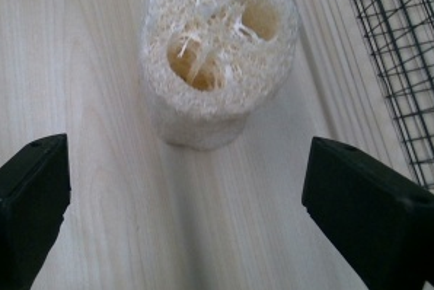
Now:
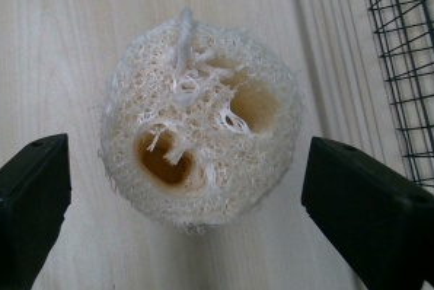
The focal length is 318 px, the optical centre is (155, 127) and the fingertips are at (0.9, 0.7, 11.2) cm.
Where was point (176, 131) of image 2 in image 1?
[199, 40]
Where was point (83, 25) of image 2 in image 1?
[103, 3]
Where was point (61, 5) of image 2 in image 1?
out of view
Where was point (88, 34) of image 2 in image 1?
[107, 10]
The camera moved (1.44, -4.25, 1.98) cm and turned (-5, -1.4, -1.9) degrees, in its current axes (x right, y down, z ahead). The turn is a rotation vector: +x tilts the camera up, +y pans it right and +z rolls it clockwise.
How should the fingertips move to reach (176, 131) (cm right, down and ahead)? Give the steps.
Match in image 1: (199, 40)
Lens distortion: small
With the camera's turn undone = (199, 40) rotated by (5, 1.4, 1.9) degrees = (212, 11)
Disparity in y = 11 - 131 = -120 px
Pixels from centre = 11 - 127 = -116 px
Depth = (focal length × move down - pixels from centre × move ahead) / disparity = (318 × (-4.25) - (-116) × 1.98) / (-120) = (-1351.5 - (-229.68)) / (-120) = -1121.82 / (-120) = 9.3 cm
Right of the camera = (x - centre x) × depth / focal length = (176 - 155) × 9.3 / 318 = 0.6 cm
Down from the camera = (y - centre y) × depth / focal length = (131 - 127) × 9.3 / 318 = 0.1 cm
Offset = (right, down, depth) - fingertips = (0.6, 0.1, 9.3) - (0.9, 0.7, 11.2) = (-0.3, -0.6, -1.9) cm
If I closed now, would that point be between the fingertips? maybe
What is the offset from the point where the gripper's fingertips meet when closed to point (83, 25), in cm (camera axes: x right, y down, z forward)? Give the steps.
Match in image 1: (103, 3)
Lens distortion: small
With the camera's turn undone = (103, 3) rotated by (5, 1.4, 1.9) degrees = (114, -31)
Disparity in y = -31 - 25 = -56 px
Pixels from centre = -31 - 127 = -158 px
Depth = (focal length × move down - pixels from centre × move ahead) / disparity = (318 × (-4.25) - (-158) × 1.98) / (-56) = (-1351.5 - (-312.84)) / (-56) = -1038.66 / (-56) = 18.5 cm
Right of the camera = (x - centre x) × depth / focal length = (83 - 155) × 18.5 / 318 = -4.2 cm
Down from the camera = (y - centre y) × depth / focal length = (25 - 127) × 18.5 / 318 = -5.9 cm
Offset = (right, down, depth) - fingertips = (-4.2, -5.9, 18.5) - (0.9, 0.7, 11.2) = (-5.1, -6.6, 7.3) cm
If I closed now, would that point be between the fingertips? no
